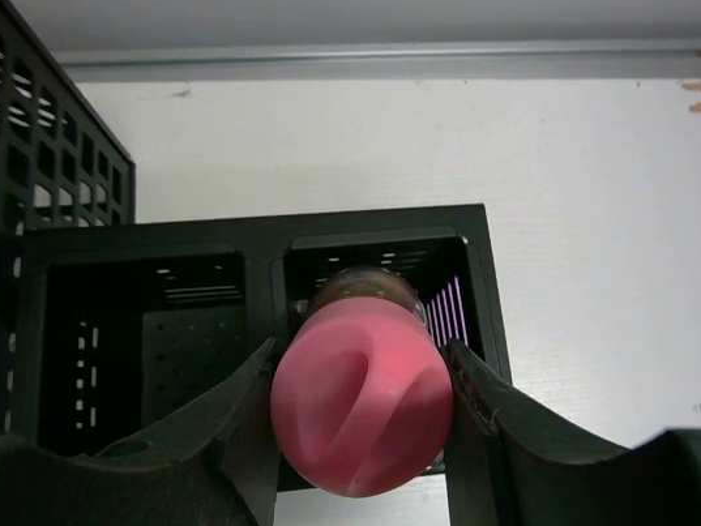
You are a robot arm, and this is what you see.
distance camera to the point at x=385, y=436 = 105 millimetres
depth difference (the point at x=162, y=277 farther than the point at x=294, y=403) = 120 millimetres
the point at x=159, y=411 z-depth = 289 millimetres
